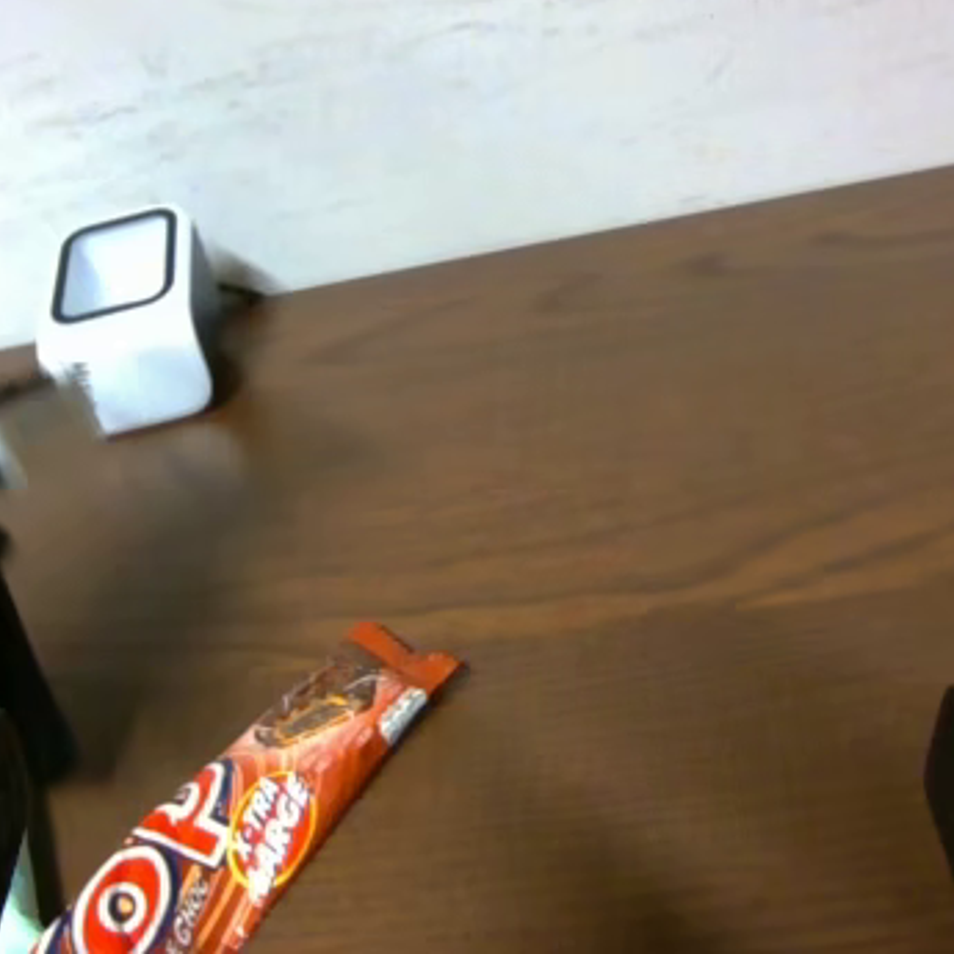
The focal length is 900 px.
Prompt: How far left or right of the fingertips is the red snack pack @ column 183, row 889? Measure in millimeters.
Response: left 78 mm

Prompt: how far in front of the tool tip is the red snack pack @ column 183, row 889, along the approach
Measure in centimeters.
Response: roughly 10.2 cm

